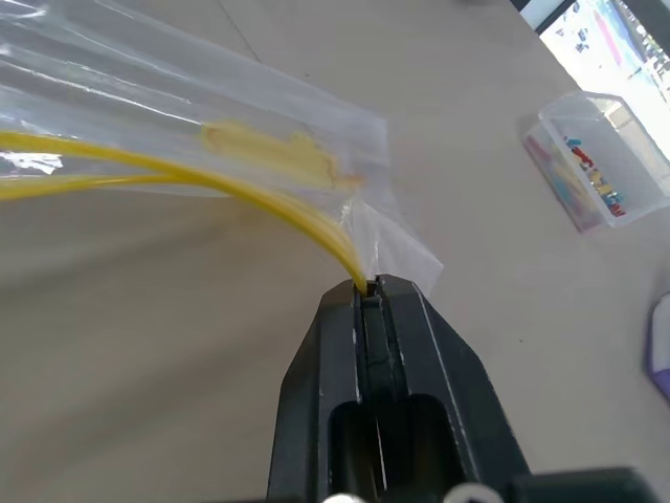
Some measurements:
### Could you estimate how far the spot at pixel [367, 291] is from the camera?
0.088 meters

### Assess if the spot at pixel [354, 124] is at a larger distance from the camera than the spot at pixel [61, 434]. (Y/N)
Y

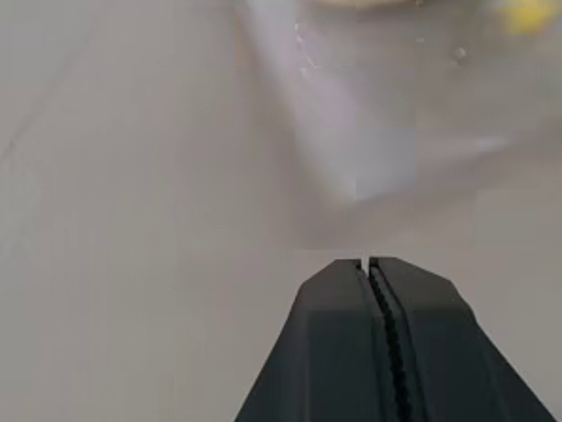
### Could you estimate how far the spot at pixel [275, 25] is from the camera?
0.277 meters

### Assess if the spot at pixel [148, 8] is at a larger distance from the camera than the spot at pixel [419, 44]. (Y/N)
Y

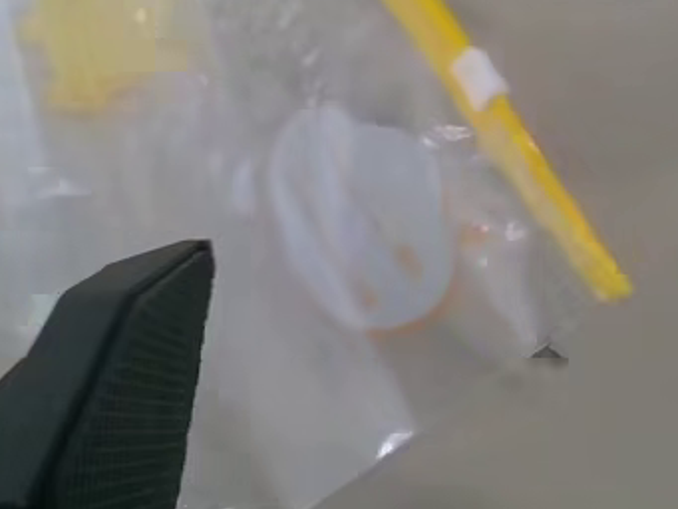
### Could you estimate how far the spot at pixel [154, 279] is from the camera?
0.084 meters

